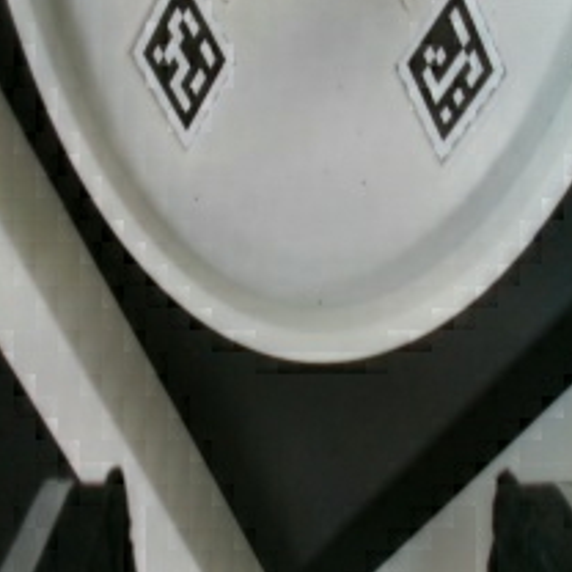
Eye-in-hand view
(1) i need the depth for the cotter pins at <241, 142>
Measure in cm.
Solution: I don't see the cotter pins anywhere in the frame.
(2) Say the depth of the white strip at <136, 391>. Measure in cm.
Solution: Roughly 16 centimeters
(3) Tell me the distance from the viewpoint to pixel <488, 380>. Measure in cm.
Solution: Roughly 17 centimeters
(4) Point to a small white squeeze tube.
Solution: I can't find the small white squeeze tube in this picture.
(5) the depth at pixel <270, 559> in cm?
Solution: Roughly 19 centimeters
